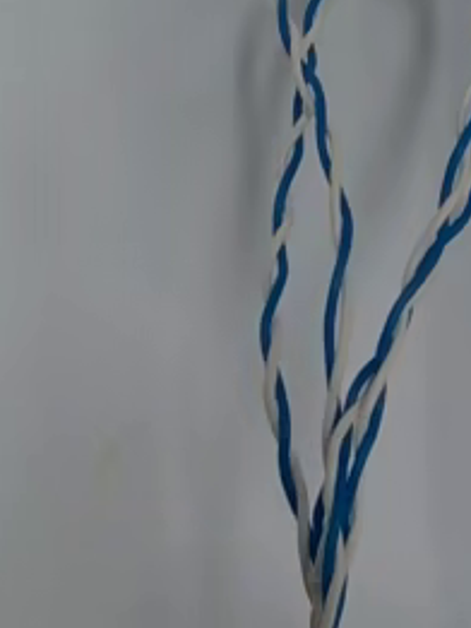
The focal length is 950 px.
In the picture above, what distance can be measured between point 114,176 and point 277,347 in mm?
37

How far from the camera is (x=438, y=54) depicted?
13.4cm

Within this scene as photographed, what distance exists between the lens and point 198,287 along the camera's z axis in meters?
0.148

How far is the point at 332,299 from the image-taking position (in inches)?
5.81

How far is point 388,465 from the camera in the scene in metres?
0.157

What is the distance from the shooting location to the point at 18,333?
0.499ft

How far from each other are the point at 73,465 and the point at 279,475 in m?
0.034

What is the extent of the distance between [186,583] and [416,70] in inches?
3.68

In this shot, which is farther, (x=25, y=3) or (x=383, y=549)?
(x=383, y=549)

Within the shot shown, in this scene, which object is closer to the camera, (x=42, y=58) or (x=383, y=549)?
(x=42, y=58)

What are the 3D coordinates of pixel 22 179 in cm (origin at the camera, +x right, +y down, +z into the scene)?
(-3.1, -2.0, 14.3)

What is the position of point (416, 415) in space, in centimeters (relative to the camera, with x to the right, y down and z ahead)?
(3.0, 1.6, 15.4)

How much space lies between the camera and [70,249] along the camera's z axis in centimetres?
14.7

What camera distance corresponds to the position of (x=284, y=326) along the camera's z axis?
0.150 m

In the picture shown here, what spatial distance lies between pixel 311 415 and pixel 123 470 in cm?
3.2

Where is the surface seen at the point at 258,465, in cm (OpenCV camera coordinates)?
(0.4, 2.5, 15.8)

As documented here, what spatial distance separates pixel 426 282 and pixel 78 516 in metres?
0.069

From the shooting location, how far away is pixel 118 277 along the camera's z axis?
148 millimetres

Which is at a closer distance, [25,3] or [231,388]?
[25,3]

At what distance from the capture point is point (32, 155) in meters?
0.142
